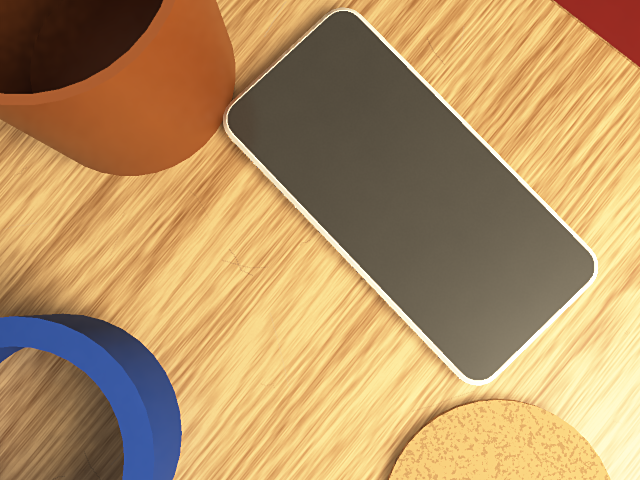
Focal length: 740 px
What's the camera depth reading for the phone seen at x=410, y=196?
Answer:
29.2 centimeters.
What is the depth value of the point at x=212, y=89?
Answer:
26.7 centimeters.
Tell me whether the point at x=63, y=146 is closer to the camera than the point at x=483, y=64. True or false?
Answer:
True.
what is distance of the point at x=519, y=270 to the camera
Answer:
29.0 centimeters.
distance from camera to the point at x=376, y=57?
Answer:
29.7 centimeters.
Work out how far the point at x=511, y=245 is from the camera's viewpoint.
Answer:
29.1 centimeters.
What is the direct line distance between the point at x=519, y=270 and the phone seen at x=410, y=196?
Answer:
5.2 centimeters.
